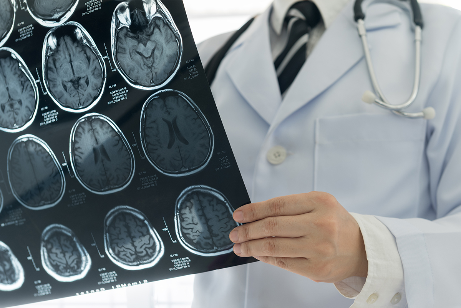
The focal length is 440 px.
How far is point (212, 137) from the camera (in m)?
0.412
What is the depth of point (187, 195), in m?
0.442
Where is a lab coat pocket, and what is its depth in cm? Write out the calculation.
Position in the image: (370, 162)
Edges: (315, 139), (419, 183)
Apparent size = √((419 - 315)² + (183 - 139)²) = 113 px
Physical size ≈ 14.0 cm
Depth = focal length × physical size / apparent size = 440 × 14.0 / 113 = 54.5 cm
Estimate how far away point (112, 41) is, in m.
0.435
